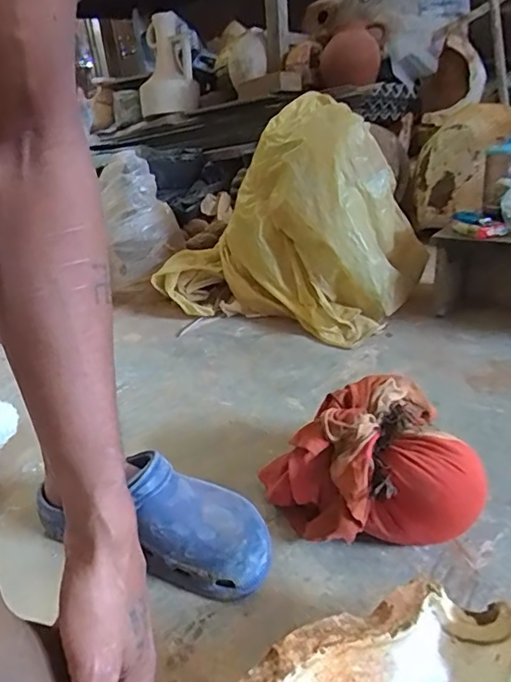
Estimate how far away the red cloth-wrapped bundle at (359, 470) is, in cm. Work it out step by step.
Edges: (258, 472), (485, 470)
True span ≈ 23.2 cm
Span in pixels = √((485 − 258)² + (472 − 470)²) = 227 px
Focal length ≈ 520 px
Depth = focal length × true span ÷ span in pixels = 520 × 23.2 ÷ 227 = 53.1 cm
